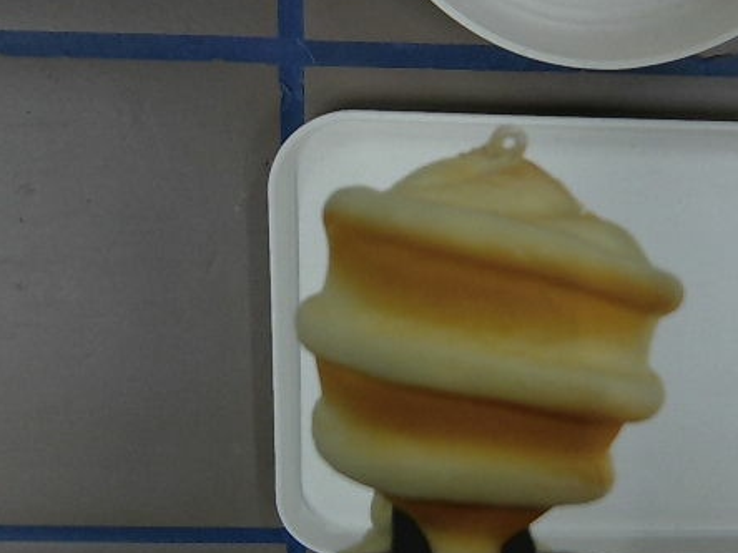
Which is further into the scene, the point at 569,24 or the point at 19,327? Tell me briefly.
The point at 19,327, by depth.
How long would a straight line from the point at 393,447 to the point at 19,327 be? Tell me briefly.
Looks like 286 millimeters.
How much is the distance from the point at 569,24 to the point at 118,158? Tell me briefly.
Around 189 millimeters.
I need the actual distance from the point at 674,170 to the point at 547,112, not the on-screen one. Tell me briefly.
Close to 60 millimeters.
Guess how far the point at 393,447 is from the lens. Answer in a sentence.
The camera is 115 millimeters from the point at 393,447.
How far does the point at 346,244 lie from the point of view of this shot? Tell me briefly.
Around 117 millimeters.
